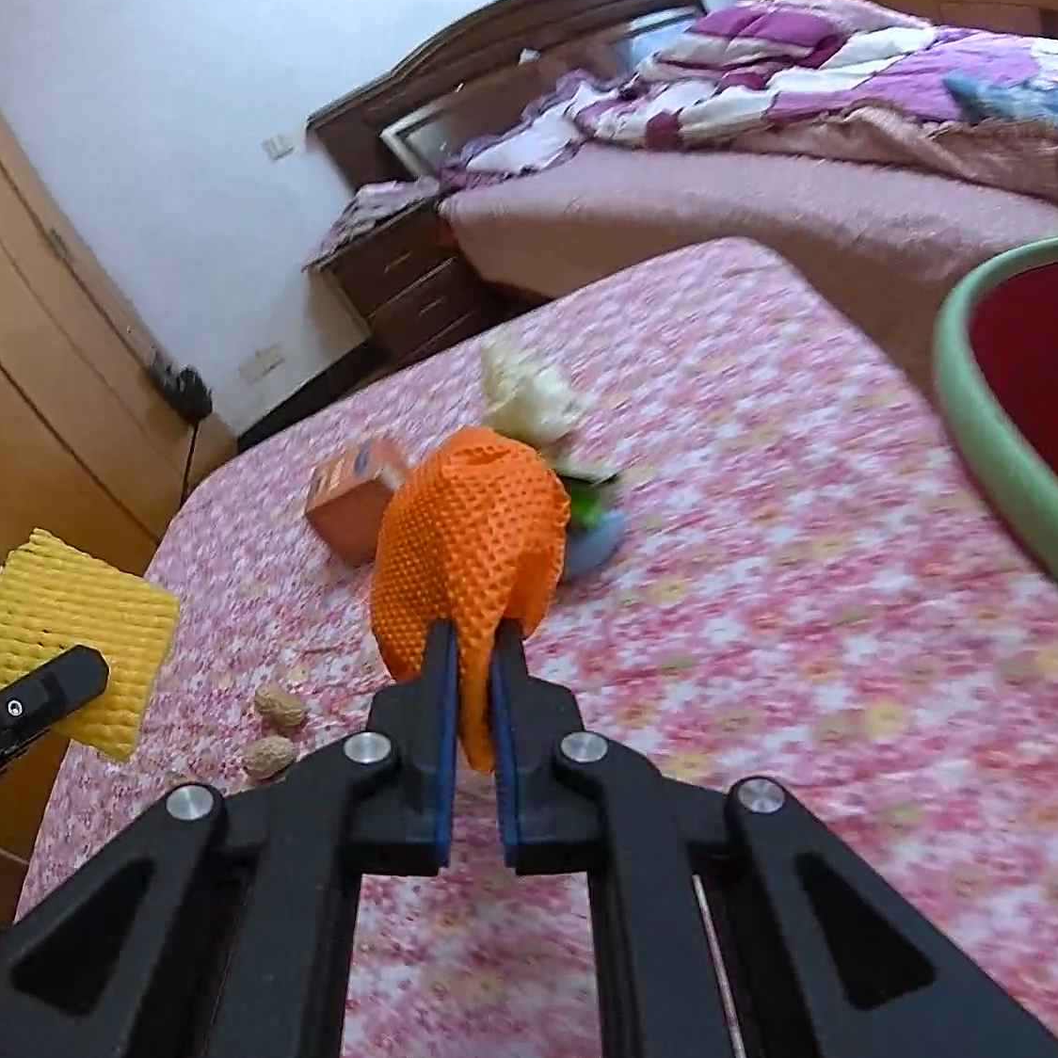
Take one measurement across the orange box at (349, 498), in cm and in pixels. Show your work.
True span ≈ 6.4 cm
Edge pixels: (330, 547), (375, 436)
Span in pixels = √((375 - 330)² + (547 - 436)²) = 120 px
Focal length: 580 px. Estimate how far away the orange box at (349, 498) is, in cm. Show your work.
Depth = focal length · true span / span in pixels = 580 · 6.4 / 120 = 30.9 cm
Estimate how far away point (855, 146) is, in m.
0.59
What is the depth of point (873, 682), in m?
0.13
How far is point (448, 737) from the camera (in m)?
0.09
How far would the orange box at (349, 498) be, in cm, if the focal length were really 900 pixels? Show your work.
Depth = focal length · true span / span in pixels = 900 · 6.4 / 120 = 48.0 cm
